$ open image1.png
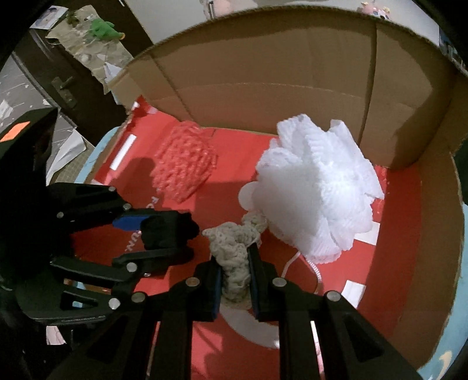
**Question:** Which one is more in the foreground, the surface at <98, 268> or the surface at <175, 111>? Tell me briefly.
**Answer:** The surface at <98, 268> is nearer.

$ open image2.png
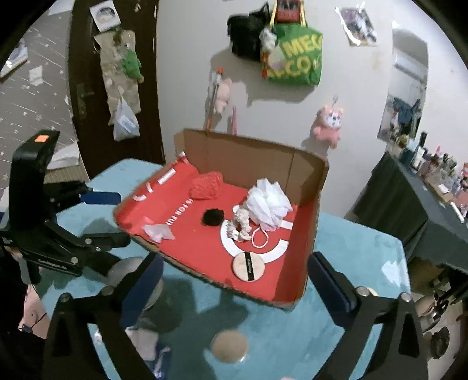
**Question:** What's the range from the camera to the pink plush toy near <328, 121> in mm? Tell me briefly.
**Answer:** I'd estimate 836 millimeters.

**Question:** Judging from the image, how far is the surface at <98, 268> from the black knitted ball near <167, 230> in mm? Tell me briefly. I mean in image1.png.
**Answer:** Looks like 58 millimeters.

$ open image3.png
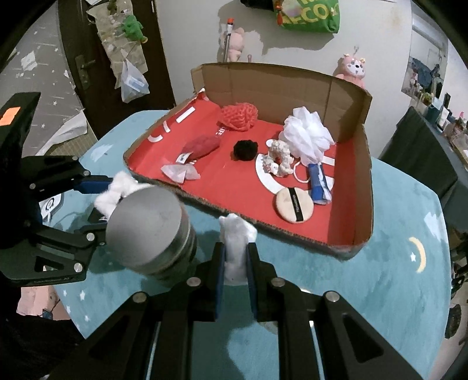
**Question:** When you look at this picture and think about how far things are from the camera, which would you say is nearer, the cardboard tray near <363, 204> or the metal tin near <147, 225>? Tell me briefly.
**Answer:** The nearer one is the metal tin.

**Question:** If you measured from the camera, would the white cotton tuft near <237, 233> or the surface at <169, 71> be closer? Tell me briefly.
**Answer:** The white cotton tuft near <237, 233> is closest.

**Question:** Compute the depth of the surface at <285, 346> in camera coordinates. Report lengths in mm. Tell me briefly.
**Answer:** 40 millimeters or so.

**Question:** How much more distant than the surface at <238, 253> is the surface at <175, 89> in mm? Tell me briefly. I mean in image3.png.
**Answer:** Just about 1205 millimeters.

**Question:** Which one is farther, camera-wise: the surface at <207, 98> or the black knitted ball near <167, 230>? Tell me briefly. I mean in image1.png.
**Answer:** The surface at <207, 98> is further.

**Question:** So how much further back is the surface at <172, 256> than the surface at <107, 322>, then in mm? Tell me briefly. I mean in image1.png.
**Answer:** by 71 millimeters

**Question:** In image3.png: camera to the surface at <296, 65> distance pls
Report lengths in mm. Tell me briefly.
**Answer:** It's roughly 799 millimeters from the lens.

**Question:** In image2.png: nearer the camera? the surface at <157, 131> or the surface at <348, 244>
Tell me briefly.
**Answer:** The surface at <348, 244> sits closer.

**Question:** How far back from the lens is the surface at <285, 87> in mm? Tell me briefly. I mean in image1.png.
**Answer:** It's roughly 124 millimeters from the lens.

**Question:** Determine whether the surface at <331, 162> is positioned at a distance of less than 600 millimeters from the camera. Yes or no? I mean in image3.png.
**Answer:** Yes

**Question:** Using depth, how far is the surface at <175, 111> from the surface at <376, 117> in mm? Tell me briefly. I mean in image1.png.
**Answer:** The distance is about 245 millimeters.

